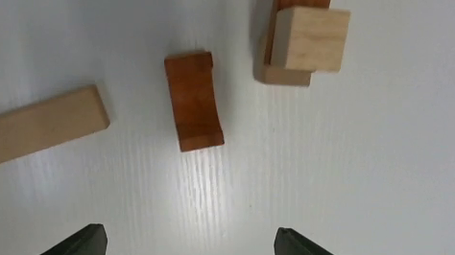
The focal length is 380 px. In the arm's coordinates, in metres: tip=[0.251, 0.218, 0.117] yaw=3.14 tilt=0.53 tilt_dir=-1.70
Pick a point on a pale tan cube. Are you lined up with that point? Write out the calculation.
Pale tan cube: at (309, 34)
Going straight down, the gripper lands at: (174, 150)
Gap right in the image: about 0.063 m
Gap up in the image: about 0.076 m
Image right, in the arm's axes = (cos(yaw), sin(yaw)) = (cos(3.14), sin(3.14)) = (-1.000, 0.002)
Image up, in the arm's axes = (-sin(yaw), cos(yaw)) = (-0.002, -1.000)
Move = gap right * image right + gap up * image up = 0.063 * (-1.000, 0.002) + 0.076 * (-0.002, -1.000) = (-0.063, -0.076) m
New position = tip + move = (0.251, 0.218) + (-0.063, -0.076) = (0.188, 0.142) m
Distance to move = sqrt((-0.063)^2 + (-0.076)^2) = 0.099 m
Lined up (within 0.02 m)? 0.099 >= 0.02, so no
